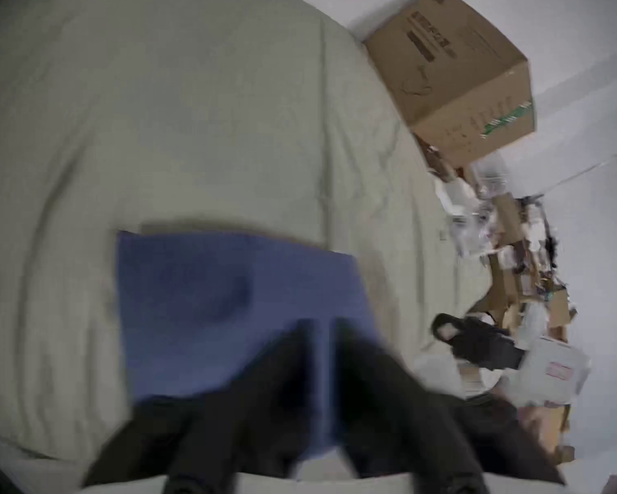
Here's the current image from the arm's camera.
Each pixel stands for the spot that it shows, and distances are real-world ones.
* **the spot at x=326, y=234 ↔ the spot at x=401, y=294 distance:** 167 millimetres
* **the spot at x=387, y=40 depth:** 682 millimetres
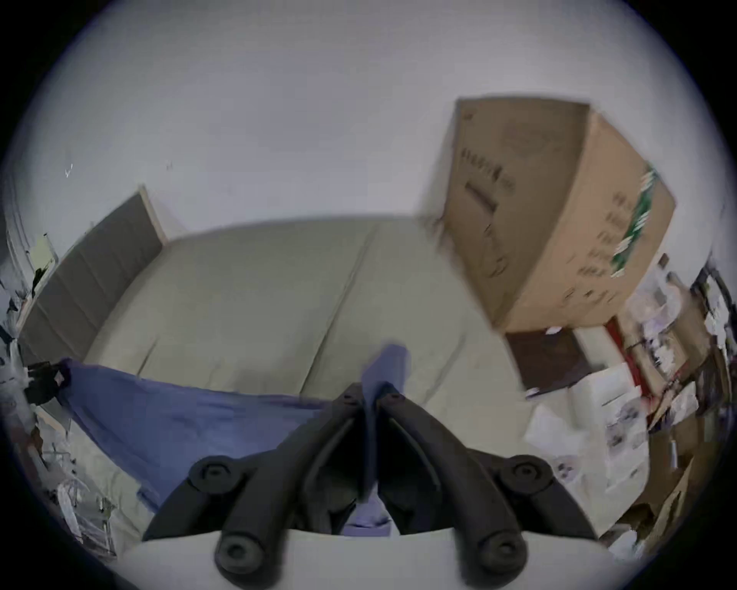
* **the spot at x=224, y=261 ↔ the spot at x=398, y=426 distance:** 829 millimetres
* **the spot at x=242, y=306 depth:** 520 millimetres
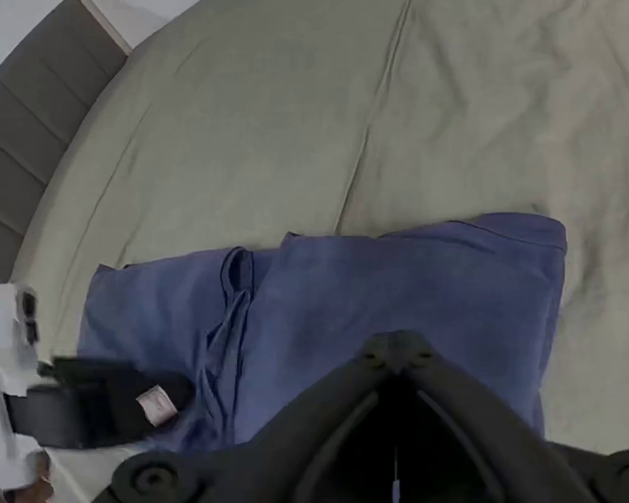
* **the spot at x=579, y=192 ↔ the spot at x=597, y=388 distance:** 119 millimetres
* **the spot at x=579, y=192 depth:** 170 millimetres
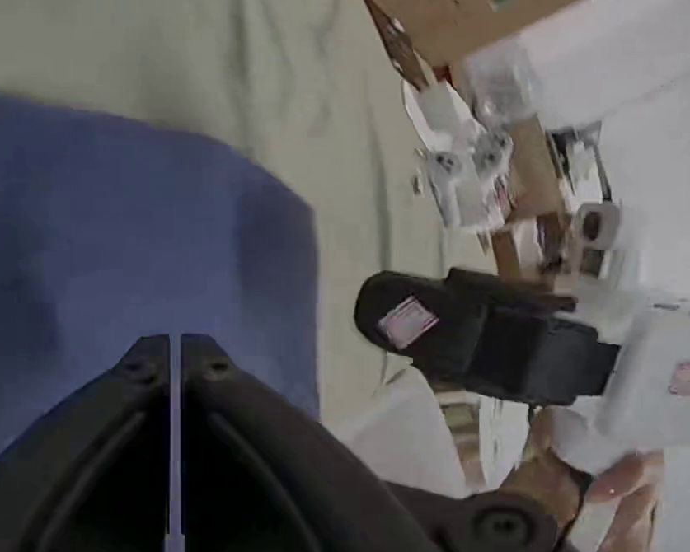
* **the spot at x=519, y=172 ↔ the spot at x=21, y=25 distance:** 1728 millimetres
* **the spot at x=63, y=256 depth:** 172 millimetres
